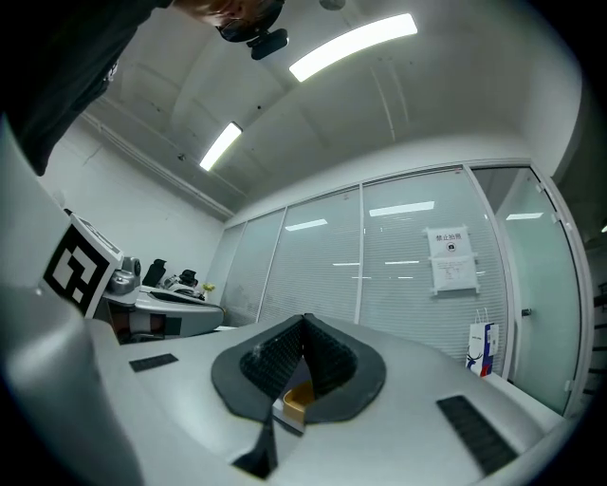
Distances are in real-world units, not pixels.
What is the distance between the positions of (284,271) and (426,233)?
1.341m

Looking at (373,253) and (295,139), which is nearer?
(373,253)

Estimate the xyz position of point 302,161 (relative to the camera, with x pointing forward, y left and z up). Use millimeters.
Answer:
(2415, 31, 1487)

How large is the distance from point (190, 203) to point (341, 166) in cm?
335.3

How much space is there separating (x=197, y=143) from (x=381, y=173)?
370.1 centimetres

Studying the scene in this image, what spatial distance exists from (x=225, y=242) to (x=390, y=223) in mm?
2999

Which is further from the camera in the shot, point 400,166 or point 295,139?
point 295,139

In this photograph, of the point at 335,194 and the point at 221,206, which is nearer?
the point at 335,194

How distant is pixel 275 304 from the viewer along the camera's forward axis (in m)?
1.389

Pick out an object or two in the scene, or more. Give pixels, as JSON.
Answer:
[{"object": "container", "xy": [298, 398]}]

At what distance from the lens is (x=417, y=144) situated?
1168 mm

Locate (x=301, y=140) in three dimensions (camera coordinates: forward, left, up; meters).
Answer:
(2.173, 0.046, 1.767)

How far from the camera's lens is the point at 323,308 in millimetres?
1089

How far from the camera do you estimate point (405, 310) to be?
76.4 centimetres

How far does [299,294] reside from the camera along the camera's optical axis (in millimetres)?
1281

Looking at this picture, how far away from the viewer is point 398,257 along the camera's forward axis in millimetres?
929

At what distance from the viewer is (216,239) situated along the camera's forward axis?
3.115 meters

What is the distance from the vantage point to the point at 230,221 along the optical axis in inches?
124.27
